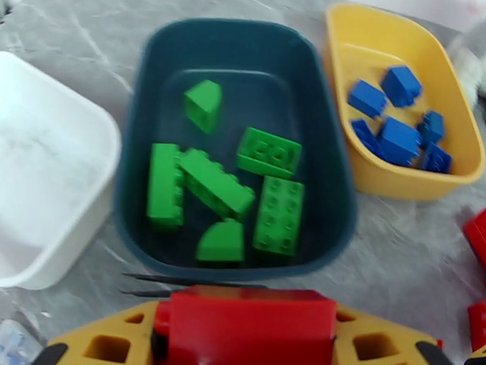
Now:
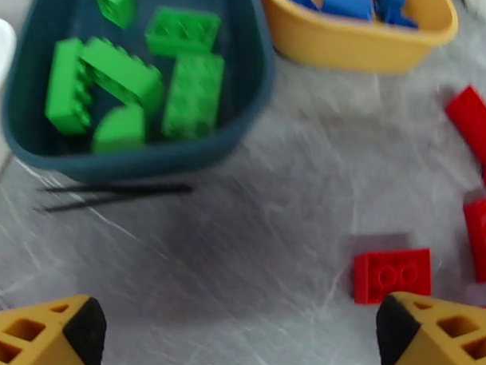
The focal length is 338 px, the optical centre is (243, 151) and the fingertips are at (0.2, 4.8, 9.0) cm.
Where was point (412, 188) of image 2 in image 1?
[432, 294]
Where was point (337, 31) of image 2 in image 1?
[395, 173]
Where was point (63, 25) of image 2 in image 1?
[152, 121]
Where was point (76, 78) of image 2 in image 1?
[175, 184]
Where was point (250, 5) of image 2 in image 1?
[336, 148]
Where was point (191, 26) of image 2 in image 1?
[277, 150]
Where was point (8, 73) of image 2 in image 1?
[117, 169]
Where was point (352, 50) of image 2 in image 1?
[403, 186]
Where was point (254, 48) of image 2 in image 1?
[337, 186]
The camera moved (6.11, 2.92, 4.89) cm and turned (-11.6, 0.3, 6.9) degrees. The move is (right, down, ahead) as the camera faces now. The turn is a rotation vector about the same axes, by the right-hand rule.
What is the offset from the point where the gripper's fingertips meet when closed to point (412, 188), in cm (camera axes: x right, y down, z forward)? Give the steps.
In image 1: (432, 294)
Lens distortion: too large to triangulate
Estimated depth ~ 22.1 cm
Right of the camera ~ 12.3 cm
Down from the camera ~ 2.7 cm
Offset = (right, down, depth) - fingertips = (12.3, 2.7, 22.1) - (0.2, 4.8, 9.0) = (12.1, -2.1, 13.1) cm
Between the fingers? no
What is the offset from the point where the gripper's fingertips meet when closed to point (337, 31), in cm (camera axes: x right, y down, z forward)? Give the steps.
In image 1: (395, 173)
Lens distortion: too large to triangulate
Estimated depth ~ 19.6 cm
Right of the camera ~ 5.9 cm
Down from the camera ~ -7.5 cm
Offset = (right, down, depth) - fingertips = (5.9, -7.5, 19.6) - (0.2, 4.8, 9.0) = (5.7, -12.3, 10.6) cm
Between the fingers? no
